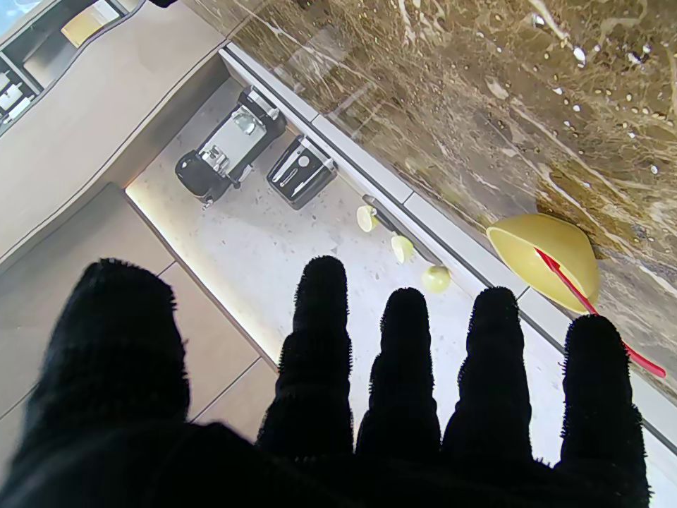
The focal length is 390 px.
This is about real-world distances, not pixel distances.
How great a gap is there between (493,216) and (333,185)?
37.5cm

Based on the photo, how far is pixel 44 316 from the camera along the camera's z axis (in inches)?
30.36

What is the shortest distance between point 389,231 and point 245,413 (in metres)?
0.38

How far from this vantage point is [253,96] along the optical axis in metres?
0.75

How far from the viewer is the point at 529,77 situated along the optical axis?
189mm

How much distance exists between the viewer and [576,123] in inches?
7.36

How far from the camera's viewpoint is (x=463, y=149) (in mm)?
311

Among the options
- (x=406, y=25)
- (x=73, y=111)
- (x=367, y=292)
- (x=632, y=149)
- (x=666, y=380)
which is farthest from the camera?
(x=73, y=111)

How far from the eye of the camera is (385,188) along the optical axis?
0.62 meters

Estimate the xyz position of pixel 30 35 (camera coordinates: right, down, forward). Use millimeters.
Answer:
(-663, -472, 907)

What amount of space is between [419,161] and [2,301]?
838mm

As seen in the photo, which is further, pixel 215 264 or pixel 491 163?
pixel 215 264

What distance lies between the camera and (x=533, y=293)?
508 mm

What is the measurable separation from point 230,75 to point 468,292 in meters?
0.61

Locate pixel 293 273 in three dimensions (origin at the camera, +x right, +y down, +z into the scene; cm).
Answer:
(-7.6, 3.4, 68.2)

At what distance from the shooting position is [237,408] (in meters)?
0.64

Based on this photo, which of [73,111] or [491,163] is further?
[73,111]

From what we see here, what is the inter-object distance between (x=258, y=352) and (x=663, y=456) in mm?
580

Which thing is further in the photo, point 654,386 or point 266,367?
point 266,367

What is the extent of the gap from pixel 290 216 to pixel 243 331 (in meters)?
0.22

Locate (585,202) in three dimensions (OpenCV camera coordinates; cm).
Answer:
(16.1, -3.3, 23.4)

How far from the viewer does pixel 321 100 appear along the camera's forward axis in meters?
0.53

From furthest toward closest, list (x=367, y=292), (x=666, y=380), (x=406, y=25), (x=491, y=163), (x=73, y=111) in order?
(x=73, y=111), (x=367, y=292), (x=666, y=380), (x=491, y=163), (x=406, y=25)
